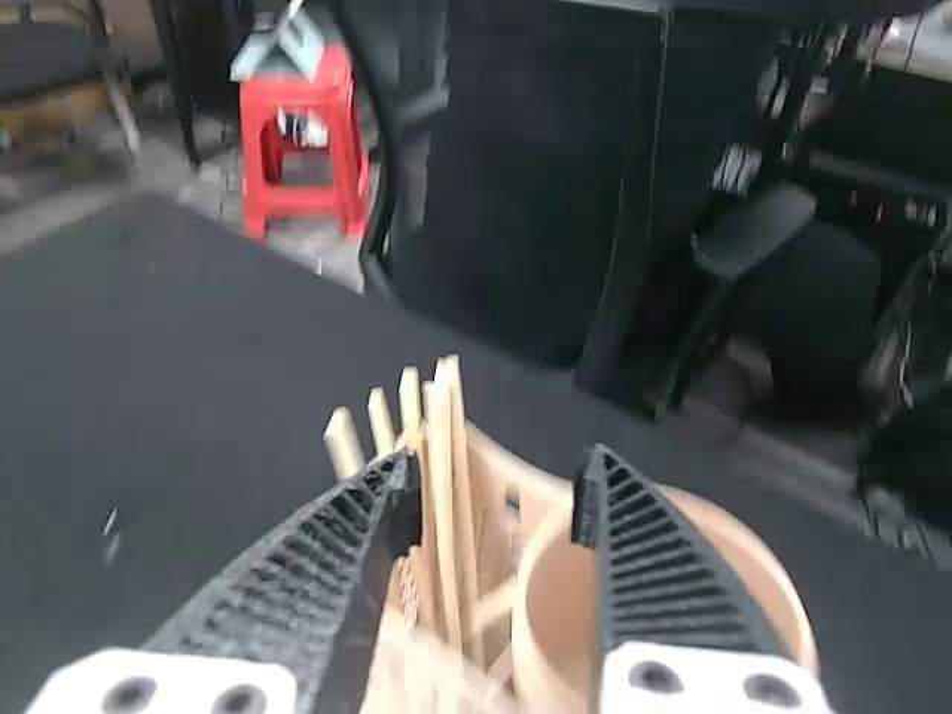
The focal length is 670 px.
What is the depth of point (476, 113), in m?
0.681
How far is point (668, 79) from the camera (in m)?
0.562
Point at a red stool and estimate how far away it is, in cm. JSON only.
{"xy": [325, 97], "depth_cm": 118.3}
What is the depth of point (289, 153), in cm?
138.4
